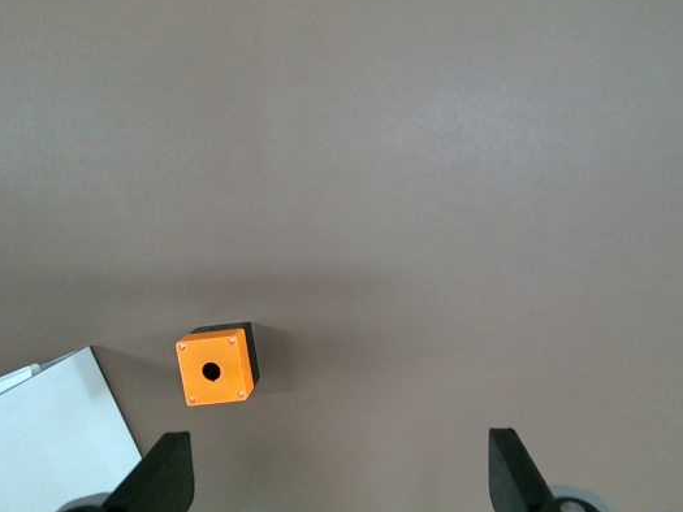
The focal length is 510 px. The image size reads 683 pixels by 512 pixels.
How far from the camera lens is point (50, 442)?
53.7 centimetres

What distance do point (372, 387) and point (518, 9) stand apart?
0.48 m

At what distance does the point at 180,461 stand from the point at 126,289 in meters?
0.55

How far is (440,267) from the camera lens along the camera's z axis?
1.975 ft

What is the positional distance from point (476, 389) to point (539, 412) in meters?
0.09

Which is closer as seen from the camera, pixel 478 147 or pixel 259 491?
pixel 478 147

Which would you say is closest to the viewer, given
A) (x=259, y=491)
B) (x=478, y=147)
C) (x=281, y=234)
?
(x=478, y=147)

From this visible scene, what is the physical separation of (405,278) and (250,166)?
0.23 m

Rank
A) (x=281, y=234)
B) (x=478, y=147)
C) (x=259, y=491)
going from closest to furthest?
1. (x=478, y=147)
2. (x=281, y=234)
3. (x=259, y=491)

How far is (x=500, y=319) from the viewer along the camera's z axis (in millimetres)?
604

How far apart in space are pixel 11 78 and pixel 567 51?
65.2 centimetres

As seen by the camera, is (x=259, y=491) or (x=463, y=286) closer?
(x=463, y=286)

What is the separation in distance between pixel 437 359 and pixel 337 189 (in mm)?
243

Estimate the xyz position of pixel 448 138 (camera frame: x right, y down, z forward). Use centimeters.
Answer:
(12.5, -13.7, 58.0)

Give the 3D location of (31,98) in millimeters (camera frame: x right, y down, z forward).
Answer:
(-368, -189, 620)

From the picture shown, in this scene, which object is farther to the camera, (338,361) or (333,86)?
(338,361)

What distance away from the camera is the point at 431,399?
627mm

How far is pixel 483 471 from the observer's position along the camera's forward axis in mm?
634

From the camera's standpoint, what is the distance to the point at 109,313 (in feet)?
2.13

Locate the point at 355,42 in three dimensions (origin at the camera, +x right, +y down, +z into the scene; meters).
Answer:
(0.017, -0.245, 0.575)

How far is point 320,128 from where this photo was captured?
59.3 cm

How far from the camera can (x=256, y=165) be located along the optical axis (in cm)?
60.6

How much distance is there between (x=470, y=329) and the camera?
0.61 meters
